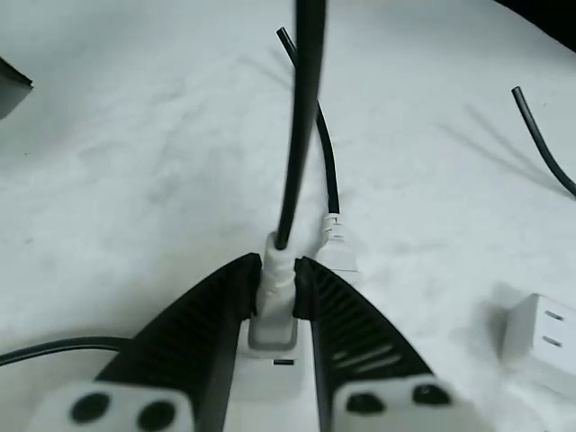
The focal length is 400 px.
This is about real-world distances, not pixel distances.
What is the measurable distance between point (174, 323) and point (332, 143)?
156 mm

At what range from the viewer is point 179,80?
0.779 ft

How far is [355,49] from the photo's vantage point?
0.287 m

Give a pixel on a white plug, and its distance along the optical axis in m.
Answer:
(272, 310), 0.125 m

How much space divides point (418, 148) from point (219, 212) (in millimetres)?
125

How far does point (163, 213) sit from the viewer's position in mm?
186

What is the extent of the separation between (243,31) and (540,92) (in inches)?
8.54

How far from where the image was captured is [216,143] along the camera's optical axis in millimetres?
215

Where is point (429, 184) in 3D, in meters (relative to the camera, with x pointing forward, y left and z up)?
(0.225, -0.074, 0.017)

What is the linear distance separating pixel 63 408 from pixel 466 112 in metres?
0.268

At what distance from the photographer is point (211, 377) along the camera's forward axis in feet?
0.276

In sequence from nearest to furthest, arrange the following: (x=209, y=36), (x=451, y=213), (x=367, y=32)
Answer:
(x=451, y=213) → (x=209, y=36) → (x=367, y=32)

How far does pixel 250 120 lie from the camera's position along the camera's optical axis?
0.229 meters

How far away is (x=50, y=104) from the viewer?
21.2 centimetres

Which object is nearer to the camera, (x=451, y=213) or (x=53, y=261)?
(x=53, y=261)

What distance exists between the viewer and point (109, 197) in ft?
0.612

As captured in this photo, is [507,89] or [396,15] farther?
[396,15]

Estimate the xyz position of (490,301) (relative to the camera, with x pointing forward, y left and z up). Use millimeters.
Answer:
(189, -90, -39)
